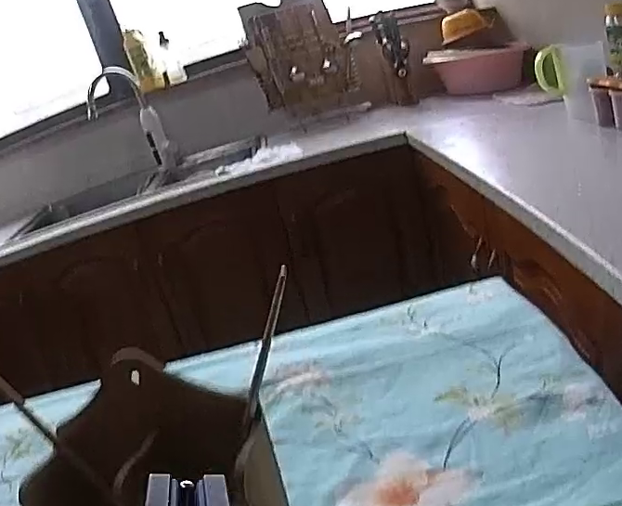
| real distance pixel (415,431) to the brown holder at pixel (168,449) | 9.0 inches |
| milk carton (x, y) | no milk carton in view |
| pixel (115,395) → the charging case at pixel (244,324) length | can't see any charging case |
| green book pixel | no green book in this image |
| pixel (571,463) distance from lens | 15.3 inches |
